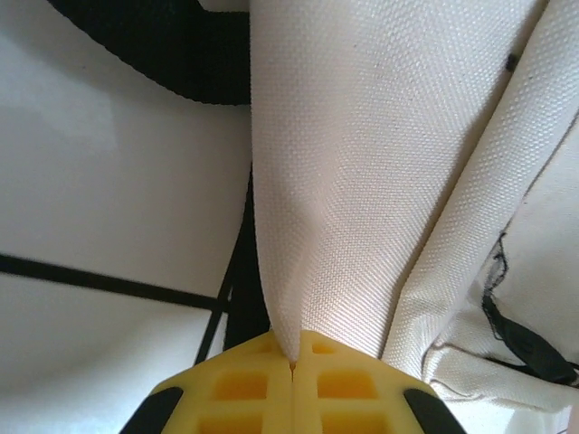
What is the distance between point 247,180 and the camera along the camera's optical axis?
108 millimetres

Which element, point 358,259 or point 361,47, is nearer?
point 361,47

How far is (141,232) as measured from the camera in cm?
8.9

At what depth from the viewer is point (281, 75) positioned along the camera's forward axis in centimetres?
6.1

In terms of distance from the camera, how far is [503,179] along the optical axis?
9.0cm

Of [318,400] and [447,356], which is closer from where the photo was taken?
[318,400]

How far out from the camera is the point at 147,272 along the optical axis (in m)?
0.09

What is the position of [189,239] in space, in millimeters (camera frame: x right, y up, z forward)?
(-27, -5, 98)

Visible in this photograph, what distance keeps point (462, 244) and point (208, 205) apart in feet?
0.23

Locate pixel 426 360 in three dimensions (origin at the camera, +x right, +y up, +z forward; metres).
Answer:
(0.047, -0.047, 0.119)

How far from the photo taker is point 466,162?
3.62 inches

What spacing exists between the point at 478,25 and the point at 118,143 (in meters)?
0.08

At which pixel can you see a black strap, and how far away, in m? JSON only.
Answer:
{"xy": [171, 54], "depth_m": 0.076}

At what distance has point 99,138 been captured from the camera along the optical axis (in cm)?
8.0

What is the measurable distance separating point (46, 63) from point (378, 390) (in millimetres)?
91

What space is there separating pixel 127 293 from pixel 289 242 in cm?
4.6

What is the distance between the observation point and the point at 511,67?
3.26 inches

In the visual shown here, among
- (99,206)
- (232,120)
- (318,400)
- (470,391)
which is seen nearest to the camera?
(318,400)
